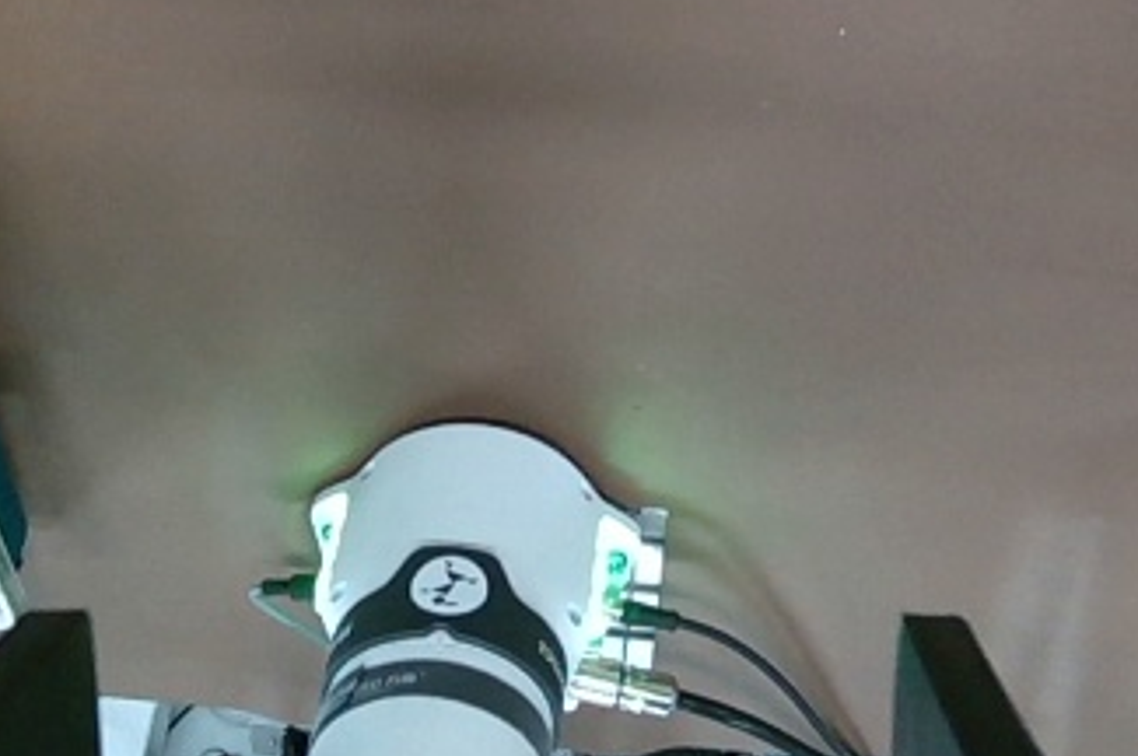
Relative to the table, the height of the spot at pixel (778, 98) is 0 millimetres.
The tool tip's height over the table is 472 millimetres.
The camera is 586 millimetres above the table.
